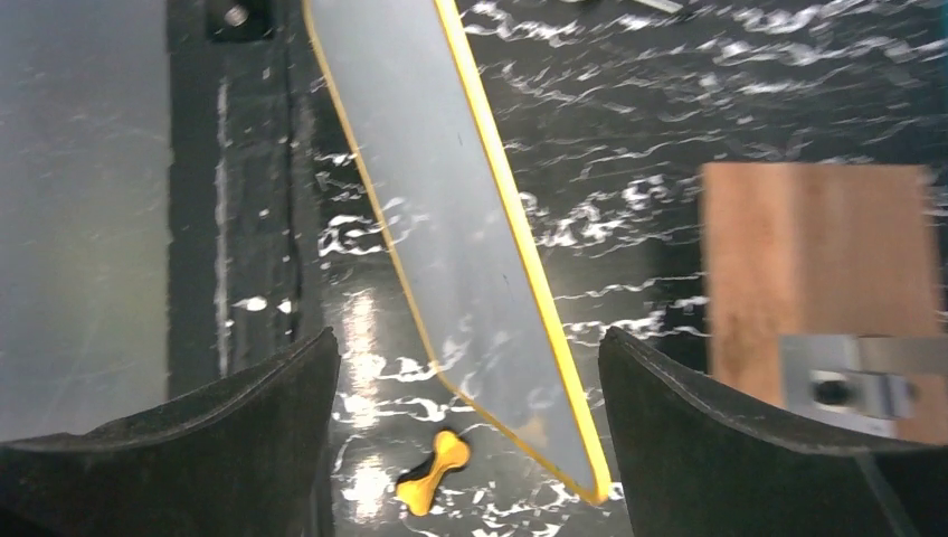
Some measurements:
1. how far forward must the claw go to be level with the metal bracket at x=847, y=386
A rough figure will do.
10 cm.
2. how much do we shift the wrist sideways to center the fingers on the metal bracket at x=847, y=386
A rough figure will do.
33 cm right.
